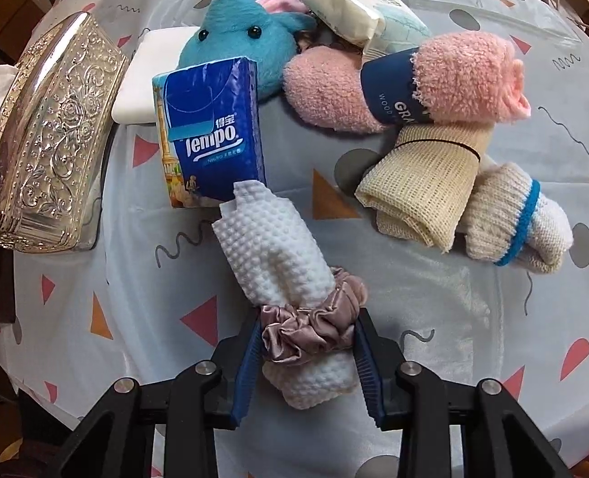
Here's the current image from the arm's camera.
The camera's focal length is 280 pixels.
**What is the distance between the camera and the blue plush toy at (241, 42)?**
Around 11.8 cm.

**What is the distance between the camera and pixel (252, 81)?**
Around 10.8 cm.

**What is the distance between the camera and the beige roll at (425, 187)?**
Around 9.9 cm.

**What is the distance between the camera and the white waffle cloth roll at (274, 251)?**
Around 11.2 cm.

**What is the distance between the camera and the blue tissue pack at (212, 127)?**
Around 10.7 cm.

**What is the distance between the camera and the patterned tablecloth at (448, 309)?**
Around 12.6 cm.

